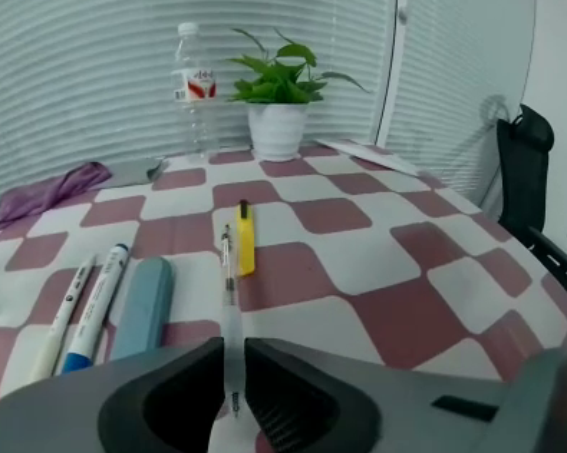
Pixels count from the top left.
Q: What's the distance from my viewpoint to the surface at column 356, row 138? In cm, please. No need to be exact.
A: 58 centimeters
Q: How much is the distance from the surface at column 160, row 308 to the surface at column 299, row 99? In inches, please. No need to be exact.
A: 13 inches
